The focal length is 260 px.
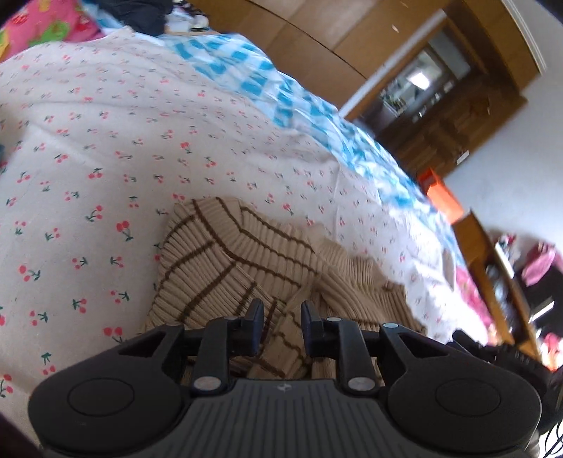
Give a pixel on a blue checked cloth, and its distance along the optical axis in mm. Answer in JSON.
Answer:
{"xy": [282, 92], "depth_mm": 708}

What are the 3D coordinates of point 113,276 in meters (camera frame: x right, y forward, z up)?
(-0.122, 0.159, -0.022)

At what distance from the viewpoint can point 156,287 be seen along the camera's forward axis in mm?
180

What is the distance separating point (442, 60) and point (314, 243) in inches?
173.24

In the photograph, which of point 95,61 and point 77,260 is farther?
point 95,61

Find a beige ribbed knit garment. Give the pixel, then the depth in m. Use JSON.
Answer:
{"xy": [225, 268], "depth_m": 0.203}

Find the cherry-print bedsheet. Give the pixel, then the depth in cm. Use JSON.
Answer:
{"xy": [88, 159], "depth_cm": 18.5}

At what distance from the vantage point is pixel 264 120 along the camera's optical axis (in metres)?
0.49

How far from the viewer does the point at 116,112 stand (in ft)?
0.77

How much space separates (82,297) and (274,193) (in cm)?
26.8

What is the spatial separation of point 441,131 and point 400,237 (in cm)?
268.2

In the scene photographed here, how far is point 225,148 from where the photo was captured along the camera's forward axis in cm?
32.2

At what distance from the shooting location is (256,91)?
0.56 meters

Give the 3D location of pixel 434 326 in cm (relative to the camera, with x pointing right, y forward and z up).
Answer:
(27.3, 40.2, -14.6)

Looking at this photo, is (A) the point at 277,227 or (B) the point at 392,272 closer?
(A) the point at 277,227

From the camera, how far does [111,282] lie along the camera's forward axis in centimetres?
15.6

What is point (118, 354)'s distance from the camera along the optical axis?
64 mm

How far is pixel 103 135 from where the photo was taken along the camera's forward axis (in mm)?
209

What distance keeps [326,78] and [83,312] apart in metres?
2.25

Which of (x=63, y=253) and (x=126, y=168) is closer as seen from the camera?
(x=63, y=253)
